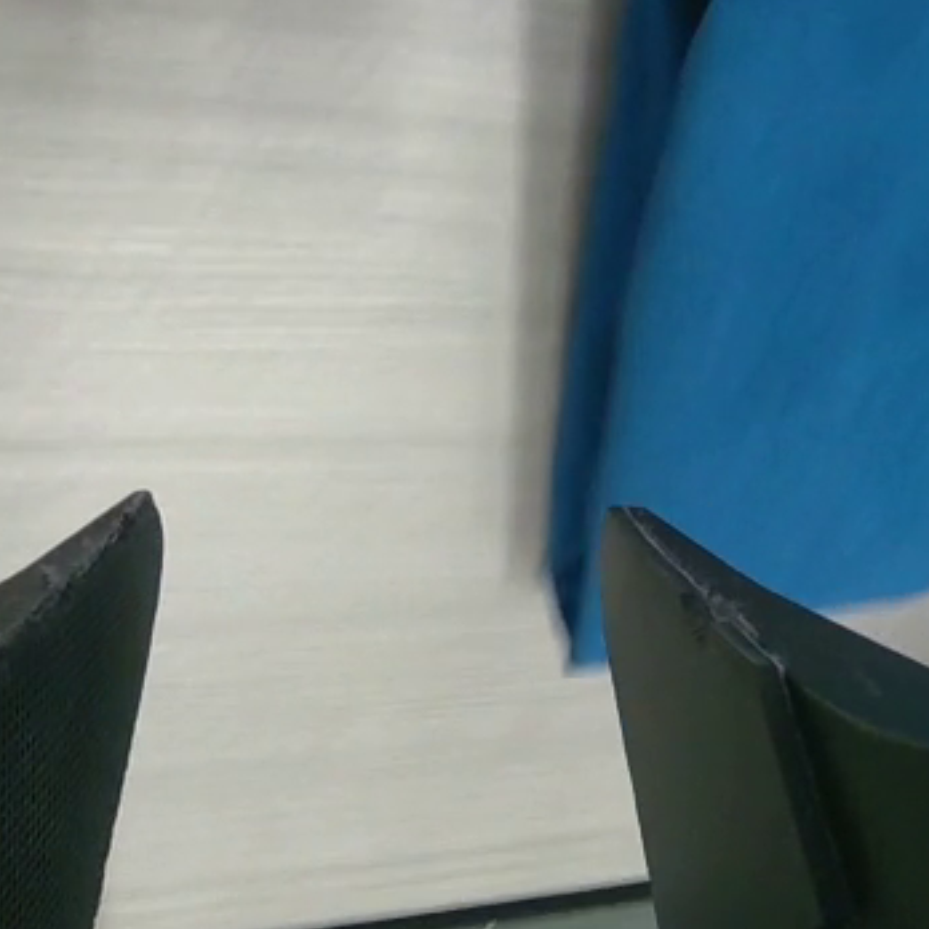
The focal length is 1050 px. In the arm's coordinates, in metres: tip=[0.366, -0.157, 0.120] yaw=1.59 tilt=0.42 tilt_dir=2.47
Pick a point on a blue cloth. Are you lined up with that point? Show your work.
Blue cloth: at (922, 286)
Spot straight below the gripper: (262, 222)
Gap right in the picture ≈ 0.172 m
Gap up in the picture ≈ -0.030 m
Picture right, in the arm's axes = (cos(yaw), sin(yaw)) = (cos(1.59), sin(1.59)) = (-0.019, 1.000)
Picture up, in the arm's axes = (-sin(yaw), cos(yaw)) = (-1.000, -0.019)
Move = gap right × picture right + gap up × picture up = 0.172 × (-0.019, 1.000) + (-0.030) × (-1.000, -0.019) = (0.027, 0.173) m
Target = tip + move = (0.366, -0.157) + (0.027, 0.173) = (0.393, 0.016) m
Distance to move = √(0.027² + 0.173²) = 0.175 m
Lined up (within 0.02 m)? 0.175 ≥ 0.02, so no
